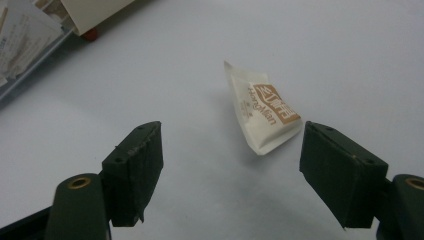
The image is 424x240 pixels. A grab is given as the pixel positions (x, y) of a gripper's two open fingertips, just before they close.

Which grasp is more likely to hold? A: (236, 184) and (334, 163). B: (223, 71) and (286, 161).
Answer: B

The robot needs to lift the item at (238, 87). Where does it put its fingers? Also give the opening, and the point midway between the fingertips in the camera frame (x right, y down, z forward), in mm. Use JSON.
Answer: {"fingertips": [[215, 121], [295, 97]], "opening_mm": 63, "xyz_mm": [33, -8, 157]}

